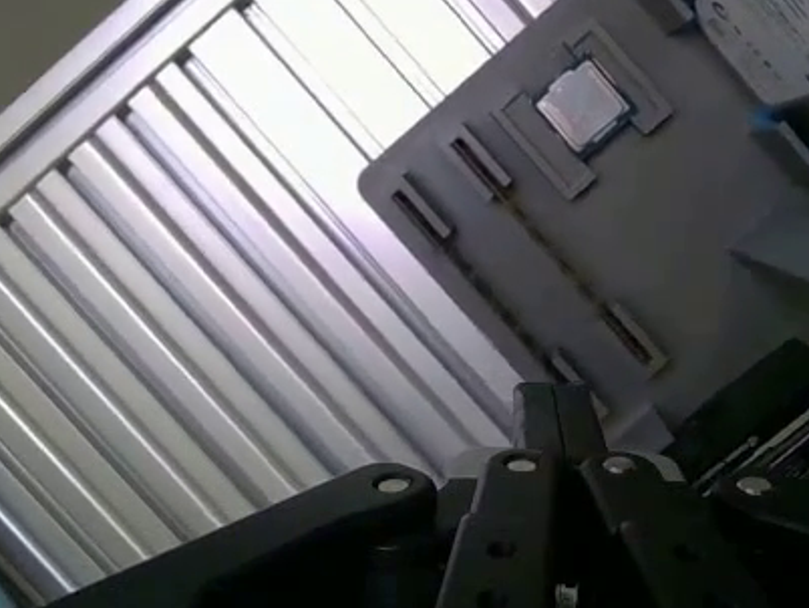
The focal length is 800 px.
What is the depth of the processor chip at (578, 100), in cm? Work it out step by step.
Physical size ~ 3.4 cm
Endpoints: (558, 77), (607, 133)
Apparent size = sqrt((607 - 558)**2 + (133 - 77)**2) = 74 px
Distance = focal length * physical size / apparent size = 800 * 3.4 / 74 = 36.8 cm
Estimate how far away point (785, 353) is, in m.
0.347
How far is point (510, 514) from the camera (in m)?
0.100
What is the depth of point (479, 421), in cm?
39.0
